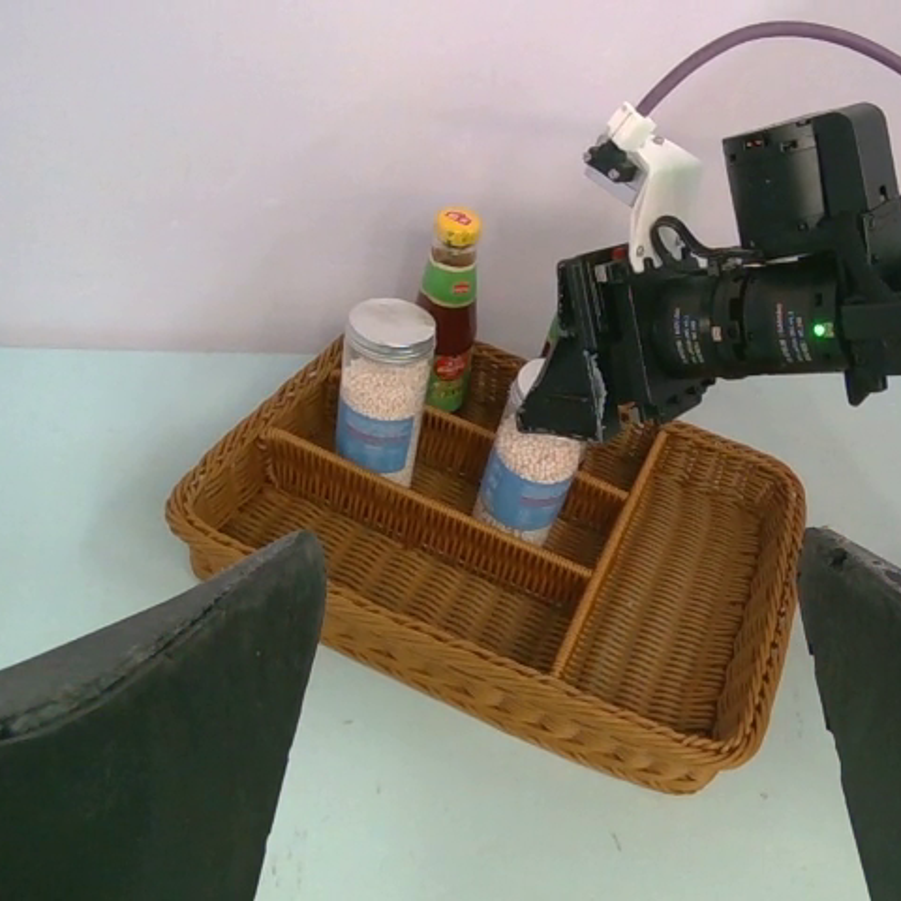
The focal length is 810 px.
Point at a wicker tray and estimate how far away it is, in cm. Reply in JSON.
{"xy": [601, 639], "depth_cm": 56.1}
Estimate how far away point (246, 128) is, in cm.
59.9
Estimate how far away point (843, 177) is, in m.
0.35
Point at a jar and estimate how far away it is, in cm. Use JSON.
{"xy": [391, 329], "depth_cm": 52.3}
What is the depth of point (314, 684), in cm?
50.1
